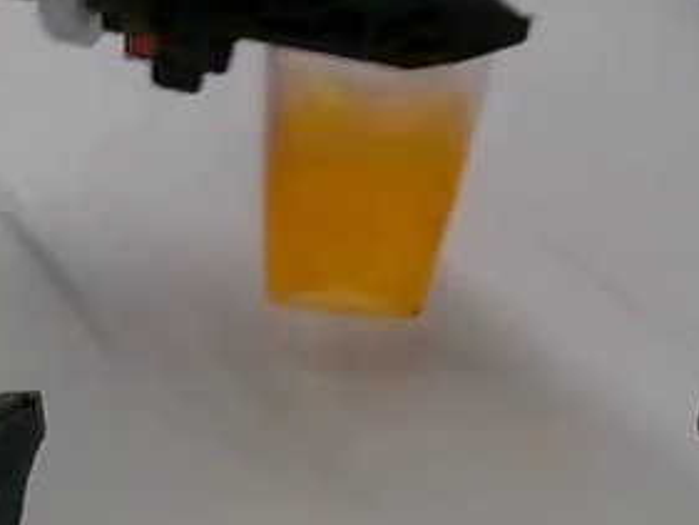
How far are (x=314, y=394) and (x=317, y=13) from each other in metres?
0.130

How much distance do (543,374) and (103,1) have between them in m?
0.189

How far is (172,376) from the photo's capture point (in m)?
0.318

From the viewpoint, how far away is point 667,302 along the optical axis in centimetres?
37.6

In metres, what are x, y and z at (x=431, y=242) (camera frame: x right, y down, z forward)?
(0.026, -0.006, 0.317)

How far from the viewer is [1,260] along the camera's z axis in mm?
356

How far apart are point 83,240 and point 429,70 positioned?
0.547ft

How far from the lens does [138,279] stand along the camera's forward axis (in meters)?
0.354

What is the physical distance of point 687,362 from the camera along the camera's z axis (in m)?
0.350

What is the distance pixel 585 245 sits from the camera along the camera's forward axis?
0.397 metres

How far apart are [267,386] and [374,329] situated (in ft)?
0.155

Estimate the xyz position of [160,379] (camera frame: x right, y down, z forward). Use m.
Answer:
(-0.062, 0.039, 0.316)

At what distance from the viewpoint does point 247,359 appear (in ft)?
1.074

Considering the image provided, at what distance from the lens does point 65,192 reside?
15.41 inches
